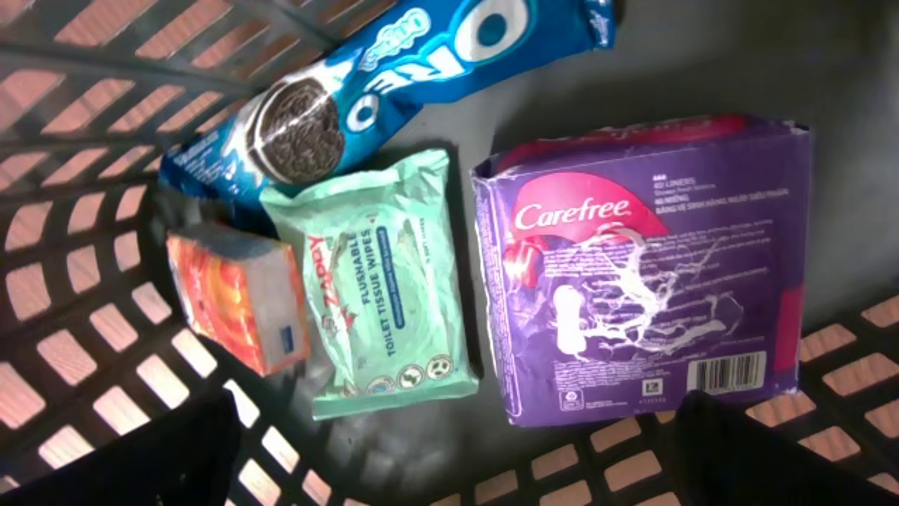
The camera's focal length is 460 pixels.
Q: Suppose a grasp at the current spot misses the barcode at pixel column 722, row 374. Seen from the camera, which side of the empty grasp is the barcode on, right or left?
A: right
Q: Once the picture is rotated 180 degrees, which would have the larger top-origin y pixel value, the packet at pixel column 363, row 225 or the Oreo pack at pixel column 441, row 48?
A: the Oreo pack
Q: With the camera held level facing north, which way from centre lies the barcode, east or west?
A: east
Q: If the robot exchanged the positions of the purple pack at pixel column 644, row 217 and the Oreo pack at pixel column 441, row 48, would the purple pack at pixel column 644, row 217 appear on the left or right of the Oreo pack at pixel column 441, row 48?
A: left
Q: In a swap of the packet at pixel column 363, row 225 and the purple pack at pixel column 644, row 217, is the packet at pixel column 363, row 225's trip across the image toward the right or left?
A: right
